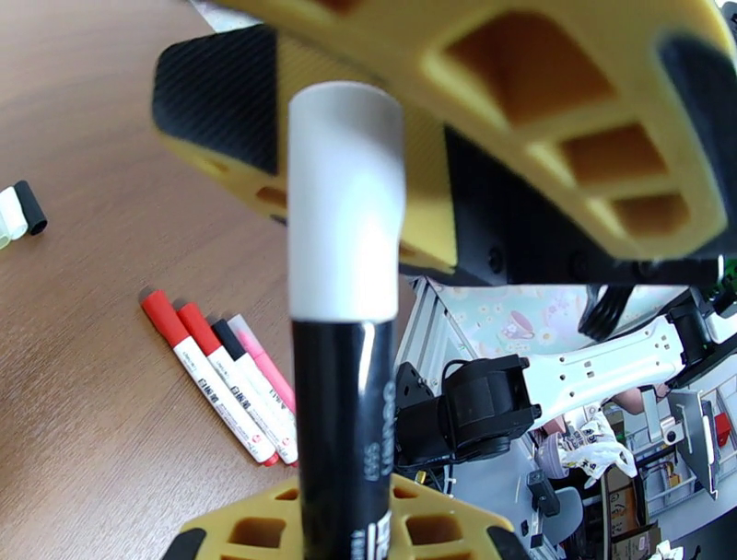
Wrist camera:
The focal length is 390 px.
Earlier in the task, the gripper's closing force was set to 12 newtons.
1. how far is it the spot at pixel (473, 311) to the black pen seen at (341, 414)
627 mm
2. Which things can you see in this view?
I can see yellow and black gripper fingers, several markers, a wood-grain table, a robot arm, a floral-patterned surface and a white plastic bag.
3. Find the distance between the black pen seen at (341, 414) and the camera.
49 mm
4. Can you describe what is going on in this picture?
A gripper with yellow and black fingers is holding a marker above a brown wood-grain table. More markers are lying on the table. A white and black robot arm and a cluttered room can be seen in the background.
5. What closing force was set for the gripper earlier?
The gripper's closing force was set to 12 newtons.
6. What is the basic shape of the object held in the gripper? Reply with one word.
Cylinder
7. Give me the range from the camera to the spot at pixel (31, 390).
150 mm
